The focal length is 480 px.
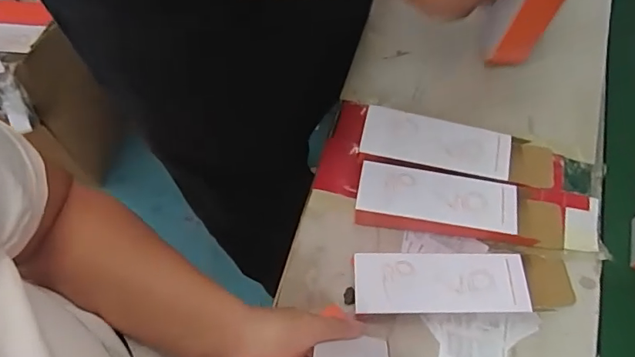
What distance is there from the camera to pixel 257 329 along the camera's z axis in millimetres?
364

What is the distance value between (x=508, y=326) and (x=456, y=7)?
0.337 metres

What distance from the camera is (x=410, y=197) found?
546 mm

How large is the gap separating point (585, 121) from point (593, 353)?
1.075ft

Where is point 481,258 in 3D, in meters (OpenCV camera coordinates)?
(0.172, 0.084, 0.509)

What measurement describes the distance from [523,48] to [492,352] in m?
0.394

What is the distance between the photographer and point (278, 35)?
0.559m

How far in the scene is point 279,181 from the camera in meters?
0.691

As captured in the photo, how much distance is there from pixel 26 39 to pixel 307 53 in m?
0.809

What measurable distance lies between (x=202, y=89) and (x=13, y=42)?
2.371ft

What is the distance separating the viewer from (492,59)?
2.211ft

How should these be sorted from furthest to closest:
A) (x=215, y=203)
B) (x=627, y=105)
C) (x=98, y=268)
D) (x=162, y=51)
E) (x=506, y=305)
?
(x=627, y=105) → (x=215, y=203) → (x=162, y=51) → (x=506, y=305) → (x=98, y=268)

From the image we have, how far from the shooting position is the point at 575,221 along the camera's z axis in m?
0.578

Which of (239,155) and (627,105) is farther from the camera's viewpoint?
(627,105)

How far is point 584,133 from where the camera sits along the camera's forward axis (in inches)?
26.22

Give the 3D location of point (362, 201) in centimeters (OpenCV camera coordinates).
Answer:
(5.0, 2.6, 54.3)

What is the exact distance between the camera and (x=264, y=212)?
715 millimetres

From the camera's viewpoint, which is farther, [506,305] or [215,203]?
[215,203]

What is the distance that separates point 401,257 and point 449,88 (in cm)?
29.0

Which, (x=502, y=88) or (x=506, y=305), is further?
(x=502, y=88)

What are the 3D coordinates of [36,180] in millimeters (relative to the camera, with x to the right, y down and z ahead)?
(-168, 1, 290)

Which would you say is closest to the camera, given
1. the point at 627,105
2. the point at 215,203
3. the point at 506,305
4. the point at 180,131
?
the point at 506,305

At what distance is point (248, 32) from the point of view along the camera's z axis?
543 mm
